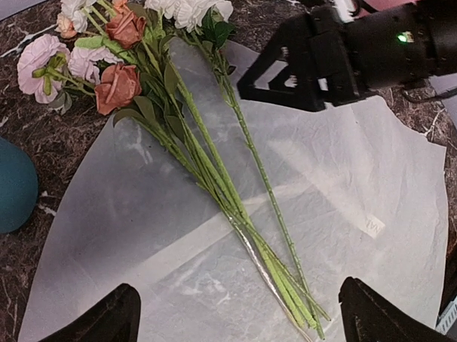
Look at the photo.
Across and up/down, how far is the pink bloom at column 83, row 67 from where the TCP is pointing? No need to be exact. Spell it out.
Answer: Seventeen centimetres left; nine centimetres up.
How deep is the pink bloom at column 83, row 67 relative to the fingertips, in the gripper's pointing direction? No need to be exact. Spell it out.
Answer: Twenty centimetres.
